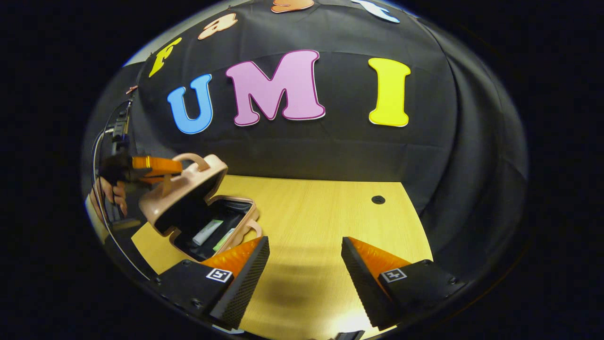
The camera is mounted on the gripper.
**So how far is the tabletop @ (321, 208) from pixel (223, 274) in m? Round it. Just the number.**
0.49

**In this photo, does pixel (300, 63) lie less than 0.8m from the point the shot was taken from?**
Yes

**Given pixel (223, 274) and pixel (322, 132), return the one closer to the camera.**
pixel (223, 274)

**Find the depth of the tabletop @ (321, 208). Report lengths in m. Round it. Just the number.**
0.54

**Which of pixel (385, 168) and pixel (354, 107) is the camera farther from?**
pixel (385, 168)

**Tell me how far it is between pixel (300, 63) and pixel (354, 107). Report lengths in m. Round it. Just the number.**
0.25

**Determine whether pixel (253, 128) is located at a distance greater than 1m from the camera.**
No

